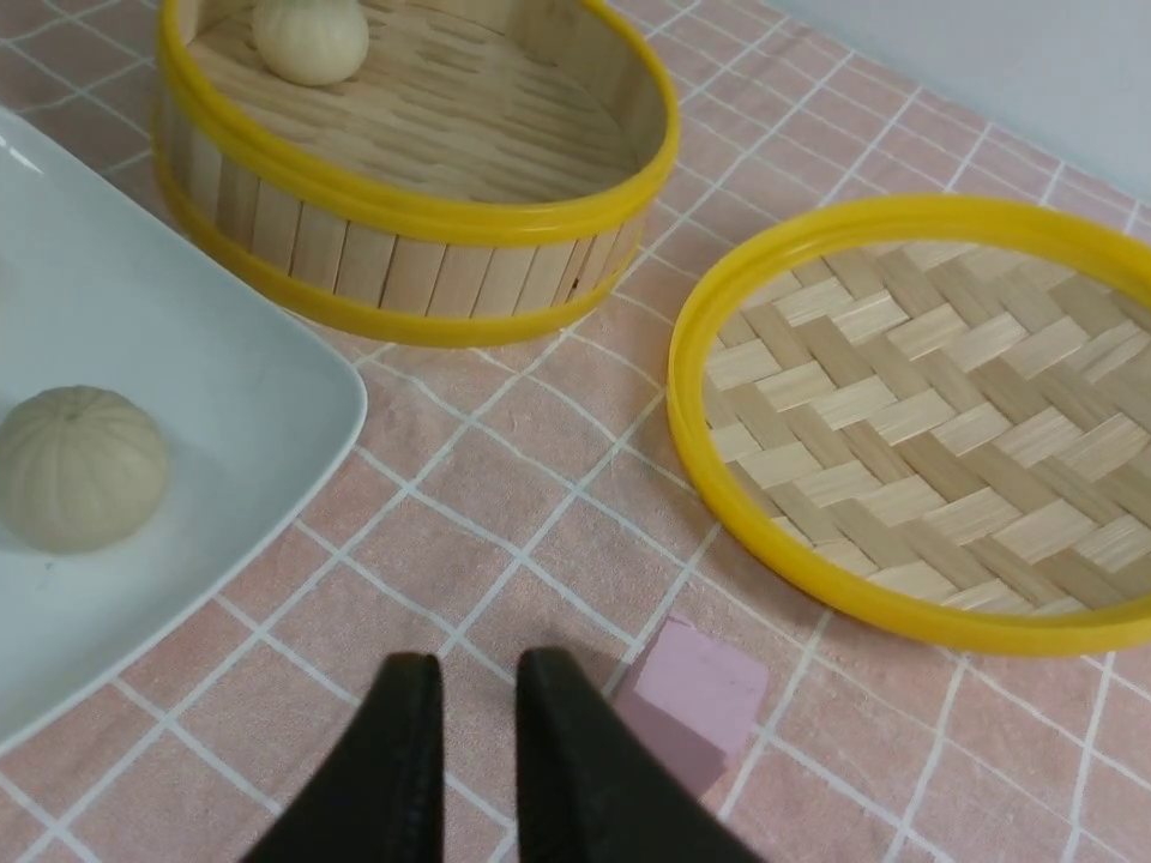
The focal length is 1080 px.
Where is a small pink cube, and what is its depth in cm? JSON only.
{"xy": [688, 696], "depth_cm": 31.3}
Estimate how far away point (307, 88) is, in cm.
48.6
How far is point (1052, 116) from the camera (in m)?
0.669
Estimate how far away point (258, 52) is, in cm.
48.3
